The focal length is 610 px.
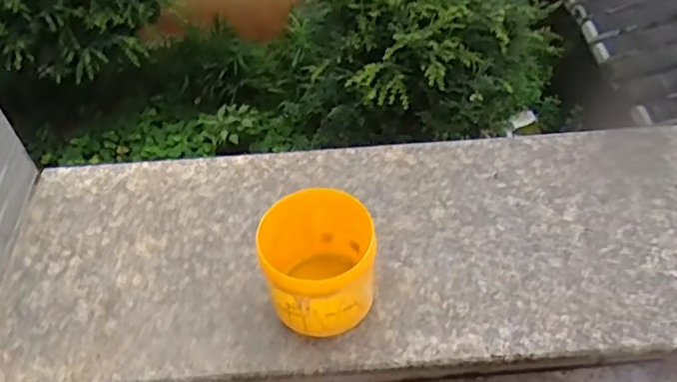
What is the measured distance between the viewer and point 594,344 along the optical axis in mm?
499

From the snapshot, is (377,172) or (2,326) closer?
(2,326)

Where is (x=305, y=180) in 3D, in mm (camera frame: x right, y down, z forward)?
(-35, -11, 639)

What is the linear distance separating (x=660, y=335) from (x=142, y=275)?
457 millimetres

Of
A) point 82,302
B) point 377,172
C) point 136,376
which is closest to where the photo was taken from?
point 136,376

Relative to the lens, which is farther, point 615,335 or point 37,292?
point 37,292

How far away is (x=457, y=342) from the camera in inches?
19.97

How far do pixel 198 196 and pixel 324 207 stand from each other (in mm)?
170

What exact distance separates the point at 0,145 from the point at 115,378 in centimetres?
25.8

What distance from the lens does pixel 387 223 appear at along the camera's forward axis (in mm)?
595

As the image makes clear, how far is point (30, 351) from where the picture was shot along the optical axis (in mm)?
521

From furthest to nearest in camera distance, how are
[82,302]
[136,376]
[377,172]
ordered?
[377,172], [82,302], [136,376]

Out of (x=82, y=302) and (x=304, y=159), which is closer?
(x=82, y=302)

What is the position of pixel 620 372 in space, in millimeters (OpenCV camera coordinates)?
(243, 156, 523)

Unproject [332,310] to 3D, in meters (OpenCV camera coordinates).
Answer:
(-0.005, 0.096, 0.486)

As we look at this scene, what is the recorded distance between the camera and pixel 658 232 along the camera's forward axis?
0.56 m

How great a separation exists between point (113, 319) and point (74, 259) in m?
0.09

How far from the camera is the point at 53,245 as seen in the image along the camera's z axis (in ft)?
1.96

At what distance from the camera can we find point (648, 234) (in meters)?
0.56

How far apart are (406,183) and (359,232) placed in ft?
0.40

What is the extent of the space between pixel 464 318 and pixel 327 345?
120 mm

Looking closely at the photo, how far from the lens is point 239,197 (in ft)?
2.06

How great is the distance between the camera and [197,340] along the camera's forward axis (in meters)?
0.52
